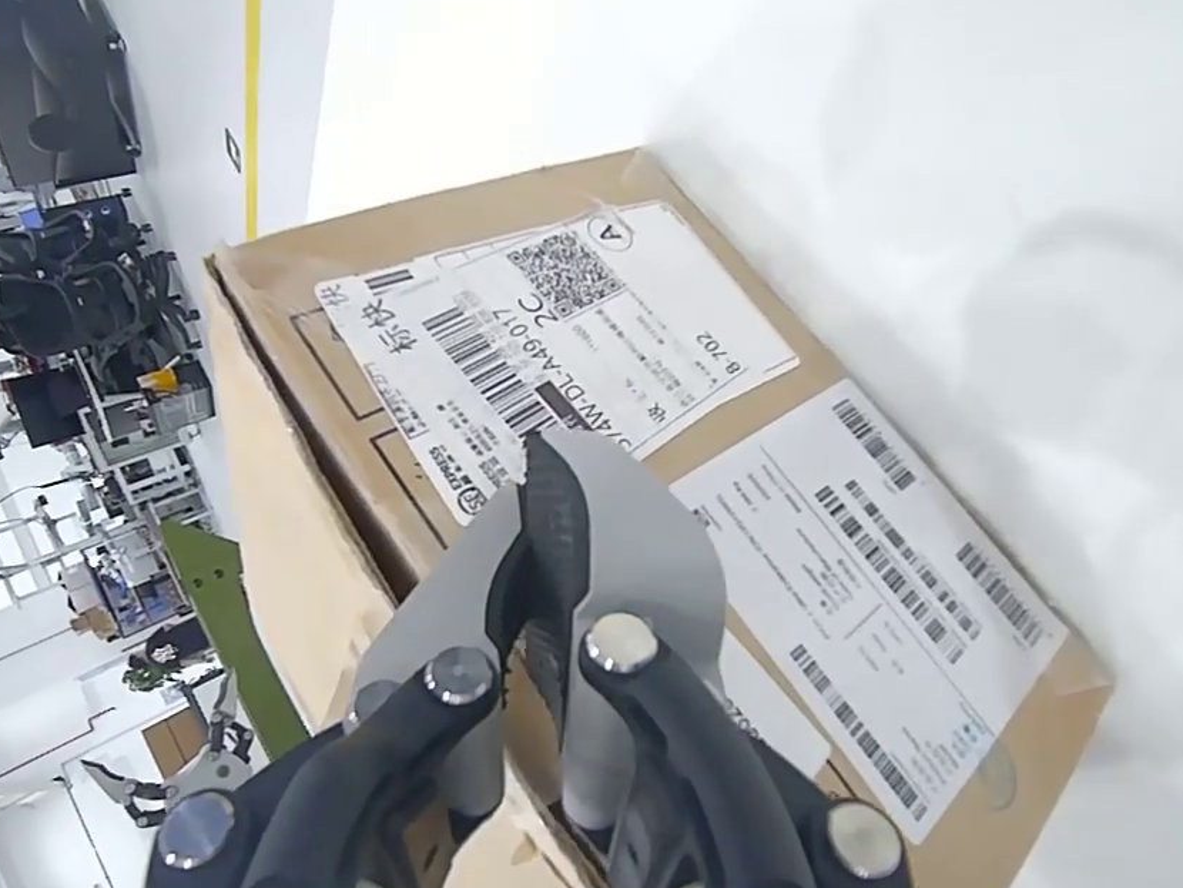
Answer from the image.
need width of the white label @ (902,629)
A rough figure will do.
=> Roughly 10 cm.
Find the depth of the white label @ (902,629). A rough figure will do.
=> Roughly 17 cm from the viewpoint.
